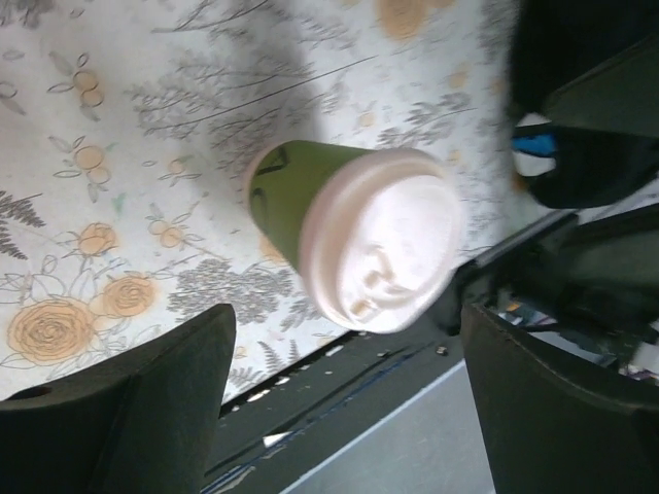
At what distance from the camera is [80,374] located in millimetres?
87

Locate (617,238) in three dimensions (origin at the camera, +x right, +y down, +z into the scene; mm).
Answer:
(79, -2, 116)

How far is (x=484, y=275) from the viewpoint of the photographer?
0.442 metres

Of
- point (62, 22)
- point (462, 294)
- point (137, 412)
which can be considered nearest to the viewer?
point (137, 412)

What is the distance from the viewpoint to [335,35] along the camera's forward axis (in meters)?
0.275

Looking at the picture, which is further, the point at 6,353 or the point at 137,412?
the point at 6,353

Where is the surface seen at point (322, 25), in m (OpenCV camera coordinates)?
(-0.004, -0.134, 0.268)

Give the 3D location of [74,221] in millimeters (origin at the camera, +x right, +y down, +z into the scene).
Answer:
(-132, -13, 237)

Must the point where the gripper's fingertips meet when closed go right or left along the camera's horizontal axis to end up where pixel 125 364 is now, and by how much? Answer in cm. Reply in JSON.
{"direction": "left", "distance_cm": 4.9}

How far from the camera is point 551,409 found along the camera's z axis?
0.079 m

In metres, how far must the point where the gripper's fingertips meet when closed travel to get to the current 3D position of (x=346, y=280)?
0.039

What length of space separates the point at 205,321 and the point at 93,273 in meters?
0.159

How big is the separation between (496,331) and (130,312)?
227 mm

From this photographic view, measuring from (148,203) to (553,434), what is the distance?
0.765 ft

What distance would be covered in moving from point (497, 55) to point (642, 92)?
0.677ft

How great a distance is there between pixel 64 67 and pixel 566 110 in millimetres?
228

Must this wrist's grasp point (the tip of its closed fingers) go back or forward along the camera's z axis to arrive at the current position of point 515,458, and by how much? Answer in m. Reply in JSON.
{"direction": "back", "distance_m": 0.051}

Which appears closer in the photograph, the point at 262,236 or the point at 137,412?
the point at 137,412

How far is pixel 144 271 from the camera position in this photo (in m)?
0.266

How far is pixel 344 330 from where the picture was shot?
0.375m

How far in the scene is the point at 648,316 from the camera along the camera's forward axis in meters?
0.345

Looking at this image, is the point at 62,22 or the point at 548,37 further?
the point at 548,37

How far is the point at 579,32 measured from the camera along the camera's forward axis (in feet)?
1.037

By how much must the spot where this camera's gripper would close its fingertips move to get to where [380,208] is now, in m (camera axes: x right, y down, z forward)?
(0.014, -0.036, 0.033)

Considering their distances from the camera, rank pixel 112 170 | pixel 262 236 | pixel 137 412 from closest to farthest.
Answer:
pixel 137 412
pixel 112 170
pixel 262 236

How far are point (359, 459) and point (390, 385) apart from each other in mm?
91

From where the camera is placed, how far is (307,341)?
0.357 metres
